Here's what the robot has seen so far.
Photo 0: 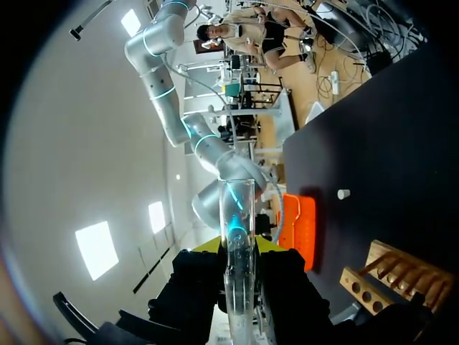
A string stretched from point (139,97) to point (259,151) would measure 2.62m.
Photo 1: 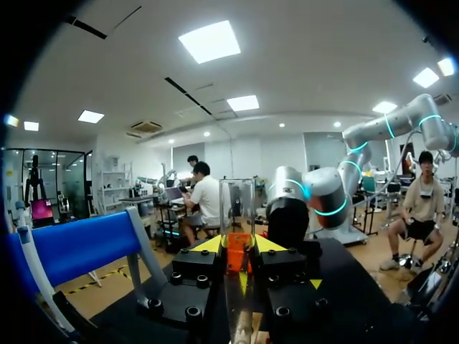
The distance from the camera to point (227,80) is 2.09m.
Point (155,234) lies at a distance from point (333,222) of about 2.99m.
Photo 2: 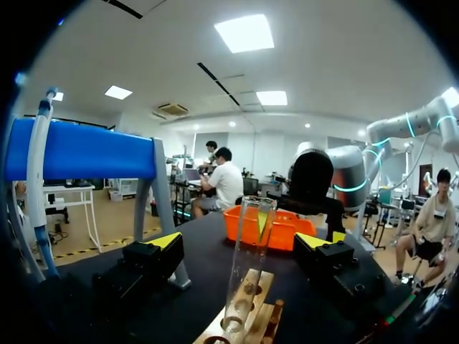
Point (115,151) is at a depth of 0.16m.
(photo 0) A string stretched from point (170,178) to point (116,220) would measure 2.17m.
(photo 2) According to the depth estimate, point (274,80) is 2.21m from the camera.
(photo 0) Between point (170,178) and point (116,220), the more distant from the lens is point (170,178).
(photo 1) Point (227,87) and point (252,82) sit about 0.45m from each other.
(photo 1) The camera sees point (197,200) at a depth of 1.87m.
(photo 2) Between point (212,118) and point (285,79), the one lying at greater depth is point (212,118).
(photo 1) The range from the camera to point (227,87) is 2.33m.
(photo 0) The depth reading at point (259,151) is 1.79m.
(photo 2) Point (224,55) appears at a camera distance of 1.66m.
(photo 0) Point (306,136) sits 0.46m from the camera.
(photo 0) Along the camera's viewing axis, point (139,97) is 2.25m out.
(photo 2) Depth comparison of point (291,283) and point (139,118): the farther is point (139,118).
